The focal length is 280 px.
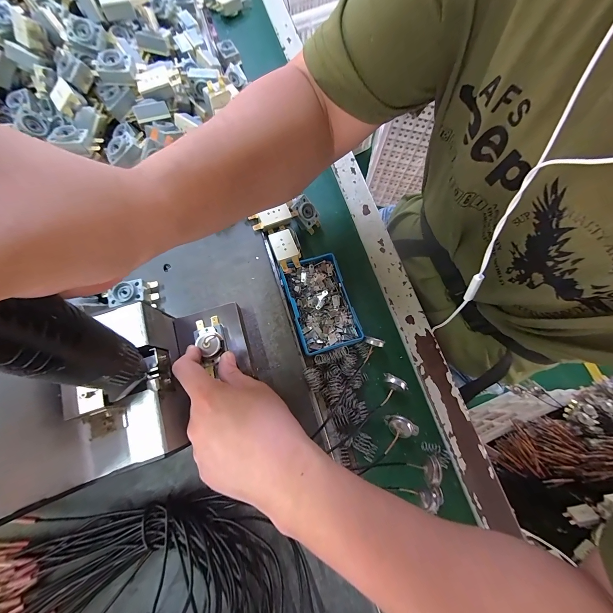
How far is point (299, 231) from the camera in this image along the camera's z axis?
38.2 centimetres

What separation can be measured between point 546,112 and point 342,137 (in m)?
0.151

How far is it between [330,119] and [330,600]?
0.428m

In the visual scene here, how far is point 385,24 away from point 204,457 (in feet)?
1.085

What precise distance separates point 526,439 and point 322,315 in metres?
0.588

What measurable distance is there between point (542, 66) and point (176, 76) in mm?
367

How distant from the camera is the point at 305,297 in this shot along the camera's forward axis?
34.5 centimetres

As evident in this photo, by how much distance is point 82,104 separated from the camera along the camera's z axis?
0.315 m

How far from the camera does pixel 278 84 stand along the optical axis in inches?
8.84

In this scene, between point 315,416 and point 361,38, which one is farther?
point 315,416

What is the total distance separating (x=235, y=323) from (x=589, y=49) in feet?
1.006

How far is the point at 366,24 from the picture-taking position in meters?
0.193

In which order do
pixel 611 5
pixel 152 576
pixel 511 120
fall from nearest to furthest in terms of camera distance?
pixel 611 5 → pixel 511 120 → pixel 152 576

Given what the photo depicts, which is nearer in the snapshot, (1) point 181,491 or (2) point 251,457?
(2) point 251,457

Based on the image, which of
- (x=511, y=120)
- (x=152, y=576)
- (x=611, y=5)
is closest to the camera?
(x=611, y=5)

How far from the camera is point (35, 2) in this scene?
0.355 m

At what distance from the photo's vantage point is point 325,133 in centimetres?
24.4

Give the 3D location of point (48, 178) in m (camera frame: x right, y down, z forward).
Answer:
(-0.078, -0.039, 0.084)

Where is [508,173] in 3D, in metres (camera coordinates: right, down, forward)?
(0.158, -0.104, 0.216)

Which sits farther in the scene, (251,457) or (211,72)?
(211,72)

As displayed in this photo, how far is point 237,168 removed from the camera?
0.551 feet

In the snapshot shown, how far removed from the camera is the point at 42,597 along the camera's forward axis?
0.759 ft

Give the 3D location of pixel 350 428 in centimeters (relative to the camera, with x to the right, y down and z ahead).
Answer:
(4.8, 13.5, 30.5)
